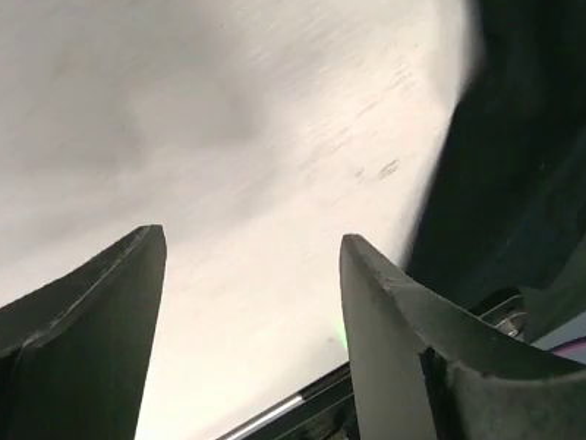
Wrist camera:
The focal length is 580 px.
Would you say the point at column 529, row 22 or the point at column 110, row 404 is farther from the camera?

point at column 529, row 22

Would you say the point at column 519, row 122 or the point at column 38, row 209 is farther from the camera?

point at column 519, row 122

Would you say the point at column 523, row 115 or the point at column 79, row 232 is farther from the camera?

point at column 523, row 115

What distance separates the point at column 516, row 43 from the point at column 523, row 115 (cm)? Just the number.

3.3

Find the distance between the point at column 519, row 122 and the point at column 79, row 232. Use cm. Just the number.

15.6

